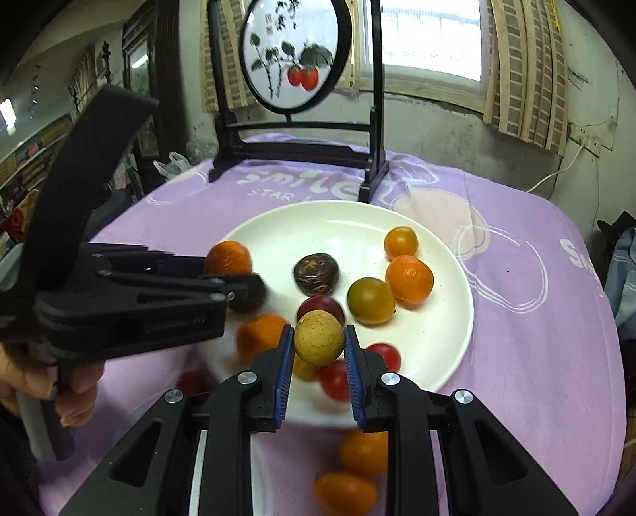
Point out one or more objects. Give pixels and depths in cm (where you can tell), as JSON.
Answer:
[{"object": "orange tomato", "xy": [345, 492]}, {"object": "small tan longan", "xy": [319, 337], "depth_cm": 10.7}]

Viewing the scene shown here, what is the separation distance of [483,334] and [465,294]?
1.71 inches

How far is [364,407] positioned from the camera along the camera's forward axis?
6.8cm

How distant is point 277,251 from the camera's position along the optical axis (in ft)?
0.917

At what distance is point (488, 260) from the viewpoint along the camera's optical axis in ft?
0.809

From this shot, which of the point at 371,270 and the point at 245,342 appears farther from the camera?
the point at 371,270

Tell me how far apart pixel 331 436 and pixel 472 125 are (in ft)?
3.419

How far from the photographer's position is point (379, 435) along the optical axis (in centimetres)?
11.9

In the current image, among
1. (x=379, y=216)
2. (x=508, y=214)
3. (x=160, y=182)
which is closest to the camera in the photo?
(x=379, y=216)

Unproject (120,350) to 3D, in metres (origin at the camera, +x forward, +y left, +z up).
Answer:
(0.060, 0.069, -0.028)

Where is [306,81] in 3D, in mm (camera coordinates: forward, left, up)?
(312, 22, 309)

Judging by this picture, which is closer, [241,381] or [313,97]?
[241,381]

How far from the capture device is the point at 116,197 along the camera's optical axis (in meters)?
1.387

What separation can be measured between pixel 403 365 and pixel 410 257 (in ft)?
0.307

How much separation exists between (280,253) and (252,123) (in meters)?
0.337

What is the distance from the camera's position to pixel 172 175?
102.8 cm

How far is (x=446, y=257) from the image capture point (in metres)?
0.229

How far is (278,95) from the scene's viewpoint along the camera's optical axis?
0.373 m
